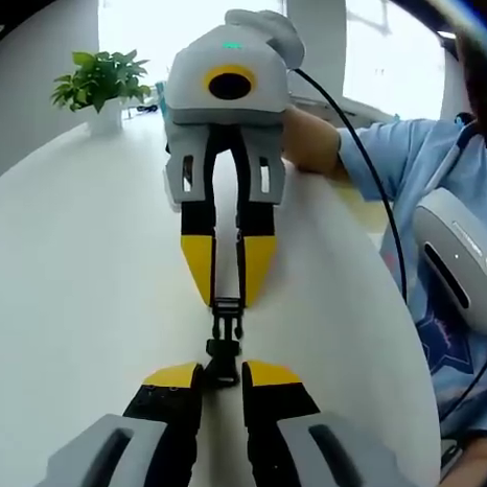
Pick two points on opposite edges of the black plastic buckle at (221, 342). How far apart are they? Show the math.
Physical size ~ 2.0 cm
Opposite edges: (207, 342), (240, 344)
Size in the image = sqrt((240 - 207)**2 + (344 - 342)**2) = 33 px
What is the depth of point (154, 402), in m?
0.072
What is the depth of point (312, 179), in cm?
30.4
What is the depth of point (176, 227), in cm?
22.3
